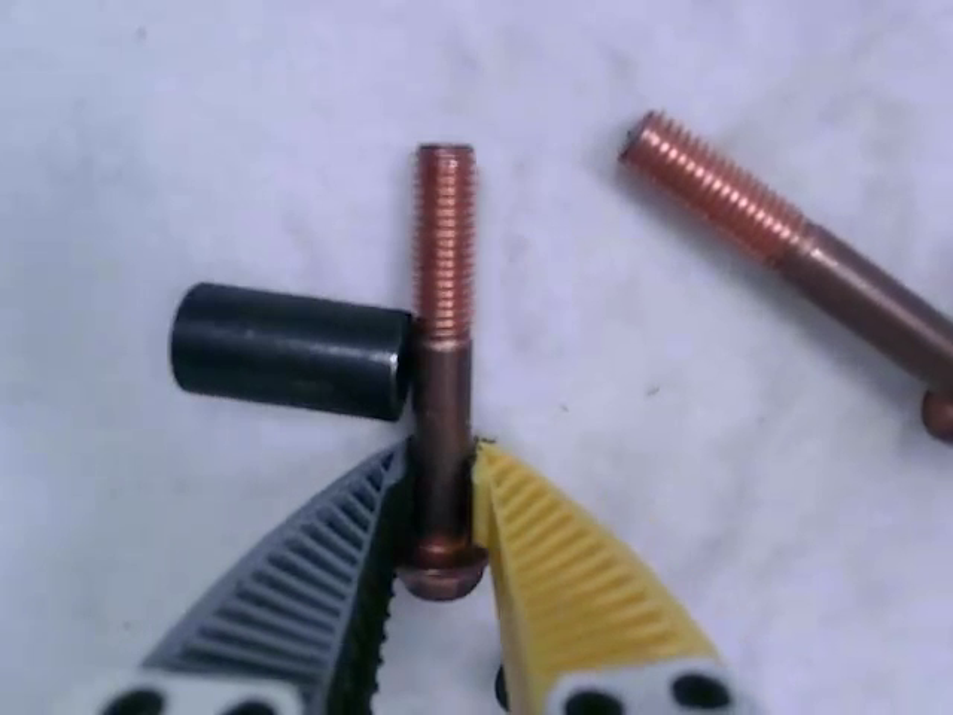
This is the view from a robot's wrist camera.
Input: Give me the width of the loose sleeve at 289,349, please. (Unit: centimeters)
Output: Just about 1.8 centimeters.
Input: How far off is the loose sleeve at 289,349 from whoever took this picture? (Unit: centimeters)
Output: About 10.1 centimeters.
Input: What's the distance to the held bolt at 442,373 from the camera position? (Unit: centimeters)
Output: 10.7 centimeters, roughly.
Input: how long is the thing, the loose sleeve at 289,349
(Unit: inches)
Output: Maybe 1.4 inches.
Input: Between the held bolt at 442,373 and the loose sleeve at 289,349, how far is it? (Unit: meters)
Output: About 0.024 meters apart.
